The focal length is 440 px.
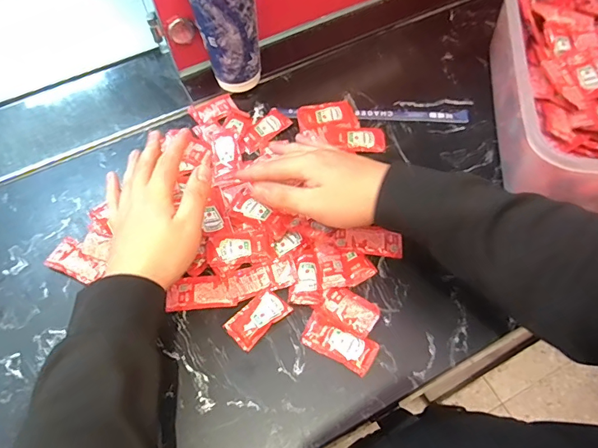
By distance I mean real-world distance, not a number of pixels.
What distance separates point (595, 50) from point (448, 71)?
6.99 inches

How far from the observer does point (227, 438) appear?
0.411m

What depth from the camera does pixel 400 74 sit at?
63.7 centimetres

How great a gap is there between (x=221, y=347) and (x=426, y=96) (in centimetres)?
43.2

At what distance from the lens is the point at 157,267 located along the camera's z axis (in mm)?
398

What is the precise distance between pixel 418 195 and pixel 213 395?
0.274m

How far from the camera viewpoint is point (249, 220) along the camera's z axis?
0.508 metres

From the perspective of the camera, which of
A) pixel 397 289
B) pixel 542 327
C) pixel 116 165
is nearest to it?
pixel 542 327

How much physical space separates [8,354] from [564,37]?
0.747 meters

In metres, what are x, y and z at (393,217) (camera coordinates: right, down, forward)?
(0.091, -0.006, 0.426)

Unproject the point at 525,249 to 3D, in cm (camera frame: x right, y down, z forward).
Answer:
(17.9, 2.0, 34.7)

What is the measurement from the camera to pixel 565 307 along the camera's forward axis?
34.1 cm

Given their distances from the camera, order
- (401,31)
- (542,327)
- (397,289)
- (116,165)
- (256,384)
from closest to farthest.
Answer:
(542,327) → (256,384) → (397,289) → (116,165) → (401,31)

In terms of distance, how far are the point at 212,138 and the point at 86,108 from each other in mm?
197

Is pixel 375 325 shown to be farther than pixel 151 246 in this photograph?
Yes

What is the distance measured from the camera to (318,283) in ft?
1.558

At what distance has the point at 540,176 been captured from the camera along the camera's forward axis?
470mm

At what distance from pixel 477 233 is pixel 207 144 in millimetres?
350

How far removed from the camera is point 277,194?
0.423 meters

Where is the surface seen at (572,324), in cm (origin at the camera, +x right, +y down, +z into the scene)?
(21.5, 7.9, 34.7)

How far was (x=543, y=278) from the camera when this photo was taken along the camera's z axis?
345mm

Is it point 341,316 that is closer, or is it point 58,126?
point 341,316
